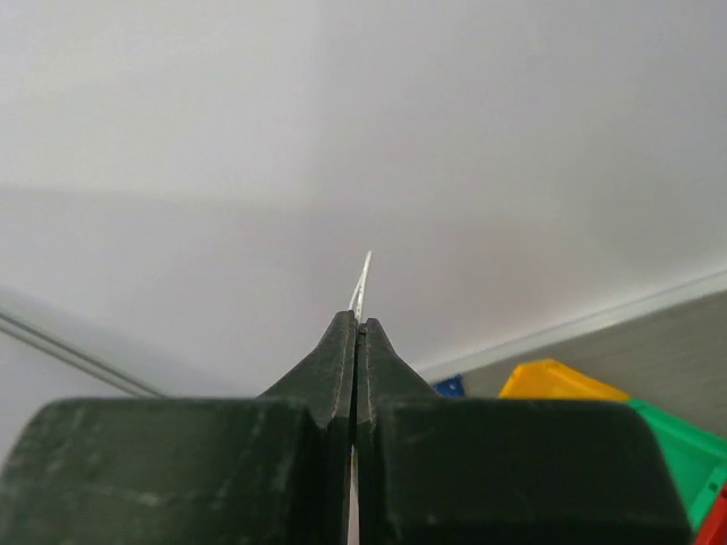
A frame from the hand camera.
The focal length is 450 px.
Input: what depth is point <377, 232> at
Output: 23.3in
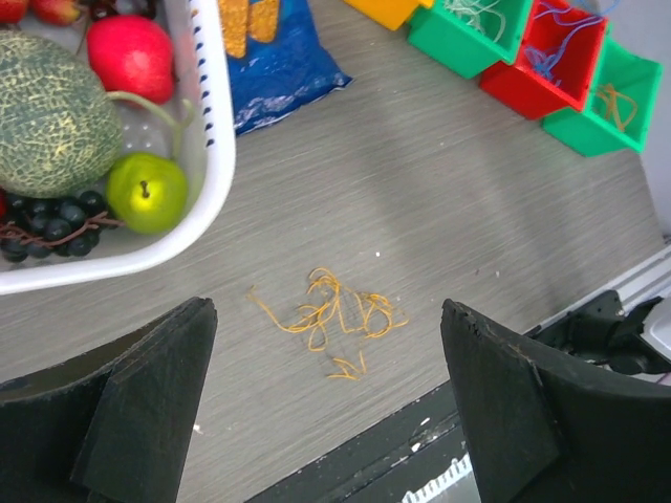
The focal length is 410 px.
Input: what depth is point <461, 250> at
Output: 21.6in
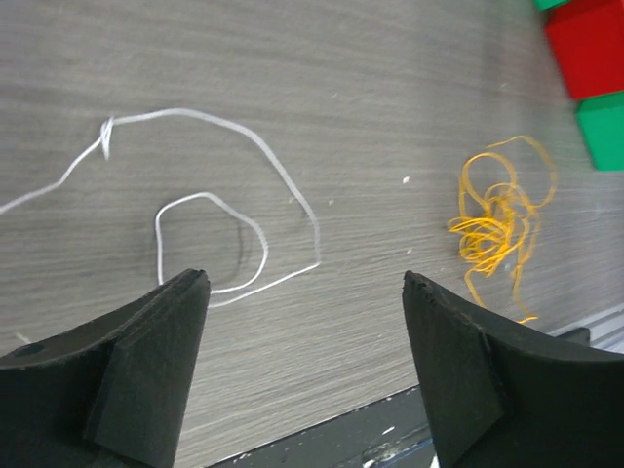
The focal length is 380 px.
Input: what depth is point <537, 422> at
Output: 2.5in
